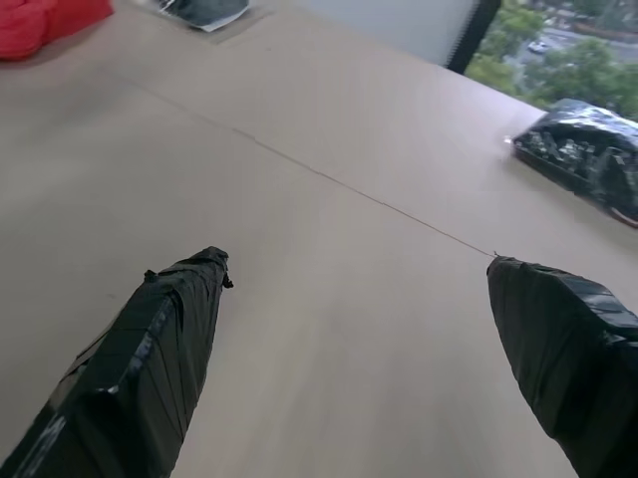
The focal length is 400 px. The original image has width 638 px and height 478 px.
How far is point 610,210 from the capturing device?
0.408m

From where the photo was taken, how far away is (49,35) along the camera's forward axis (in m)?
0.371

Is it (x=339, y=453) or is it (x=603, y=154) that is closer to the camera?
(x=339, y=453)

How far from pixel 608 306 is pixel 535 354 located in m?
0.018

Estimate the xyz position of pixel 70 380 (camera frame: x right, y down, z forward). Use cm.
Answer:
(-3.5, 2.1, 5.6)

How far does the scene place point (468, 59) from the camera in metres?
0.845

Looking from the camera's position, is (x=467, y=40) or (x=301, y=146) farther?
(x=467, y=40)

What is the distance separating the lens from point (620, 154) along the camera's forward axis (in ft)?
1.317

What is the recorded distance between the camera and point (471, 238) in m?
0.325

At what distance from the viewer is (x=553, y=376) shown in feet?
0.238

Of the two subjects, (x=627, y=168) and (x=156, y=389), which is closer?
(x=156, y=389)

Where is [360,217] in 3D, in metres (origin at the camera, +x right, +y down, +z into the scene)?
(0.037, -0.017, 0.310)

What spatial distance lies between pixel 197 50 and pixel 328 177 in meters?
0.245

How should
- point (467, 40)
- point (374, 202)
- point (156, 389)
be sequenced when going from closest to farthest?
point (156, 389) → point (374, 202) → point (467, 40)

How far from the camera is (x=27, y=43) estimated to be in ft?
1.129

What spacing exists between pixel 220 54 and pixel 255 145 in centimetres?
18.3

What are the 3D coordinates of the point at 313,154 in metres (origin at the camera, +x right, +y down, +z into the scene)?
(0.000, -0.075, 0.352)

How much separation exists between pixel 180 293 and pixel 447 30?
0.919 metres

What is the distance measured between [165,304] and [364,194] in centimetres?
27.5

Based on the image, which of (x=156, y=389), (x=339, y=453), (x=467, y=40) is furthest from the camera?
(x=467, y=40)

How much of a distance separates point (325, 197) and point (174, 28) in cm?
32.2

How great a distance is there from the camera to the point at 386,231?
30.6 cm

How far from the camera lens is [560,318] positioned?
7.1 cm
